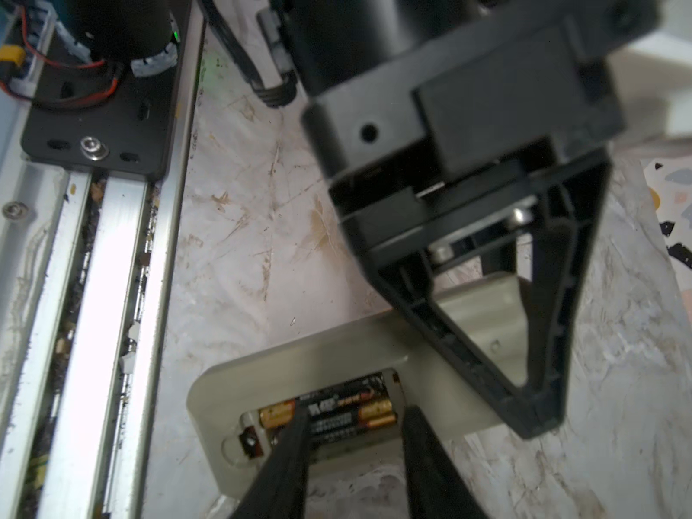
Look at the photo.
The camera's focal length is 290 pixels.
Looking at this photo, is the spot at (x=654, y=360) or the spot at (x=215, y=279) farther from where the picture was taken? The spot at (x=654, y=360)
Does the spot at (x=493, y=99) lie farther from the camera than the spot at (x=549, y=265)? No
How far back from the lens is the spot at (x=533, y=285)? I need it in mm. Roughly 91mm
